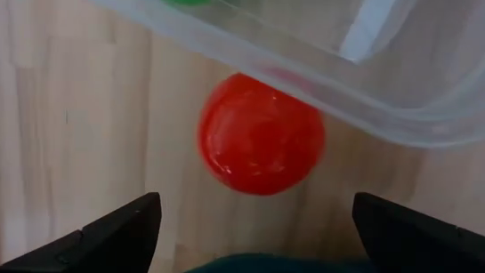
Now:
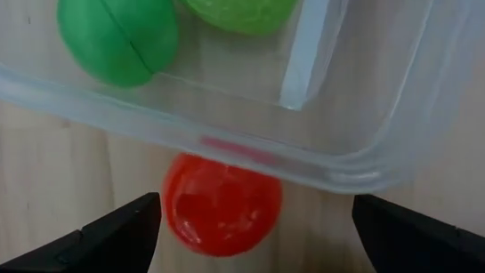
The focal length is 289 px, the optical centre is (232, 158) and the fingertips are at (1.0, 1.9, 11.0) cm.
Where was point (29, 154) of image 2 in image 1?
[74, 65]
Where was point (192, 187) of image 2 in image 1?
[230, 119]
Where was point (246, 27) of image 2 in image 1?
out of view
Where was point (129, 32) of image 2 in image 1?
out of view
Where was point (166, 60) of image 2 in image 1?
out of view
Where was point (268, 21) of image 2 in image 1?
out of view
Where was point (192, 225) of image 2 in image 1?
[224, 156]
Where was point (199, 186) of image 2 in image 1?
[237, 119]
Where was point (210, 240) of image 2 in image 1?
[239, 174]
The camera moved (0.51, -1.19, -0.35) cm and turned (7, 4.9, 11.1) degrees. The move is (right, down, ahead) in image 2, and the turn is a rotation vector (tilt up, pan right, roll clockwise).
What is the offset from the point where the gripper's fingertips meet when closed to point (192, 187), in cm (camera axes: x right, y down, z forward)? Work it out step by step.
In image 1: (230, 119)
Lens distortion: small
Without the rotation = (230, 119) rotated by (-7, -4.9, -11.1) degrees = (201, 158)
Disparity in y = 158 - 187 = -29 px
Pixels from centre = 158 - 158 = 0 px
Depth = (focal length * move down - pixels from centre * move ahead) / disparity = (289 * (-1.19) - 0 * (-0.35)) / (-29) = (-343.91 - 0) / (-29) = -343.91 / (-29) = 11.9 cm
Right of the camera = (x - centre x) * depth / focal length = (192 - 232) * 11.9 / 289 = -1.6 cm
Down from the camera = (y - centre y) * depth / focal length = (187 - 158) * 11.9 / 289 = 1.2 cm
From the fingertips = (right, down, depth) - fingertips = (-1.6, 1.2, 11.9) - (1.0, 1.9, 11.0) = (-2.6, -0.7, 0.9) cm
Is that point where the fingertips would close? maybe
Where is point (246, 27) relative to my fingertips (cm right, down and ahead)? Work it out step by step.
In image 1: out of view, so can't triangulate
Depth by eye ~ 11.4 cm
Right of the camera = (x - centre x) * depth / focal length = (246 - 232) * 11.4 / 289 = 0.6 cm
Down from the camera = (y - centre y) * depth / focal length = (27 - 158) * 11.4 / 289 = -5.2 cm
From the fingertips = (right, down, depth) - fingertips = (0.6, -5.2, 11.4) - (1.0, 1.9, 11.0) = (-0.4, -7.1, 0.4) cm
Is that point where the fingertips would close? no
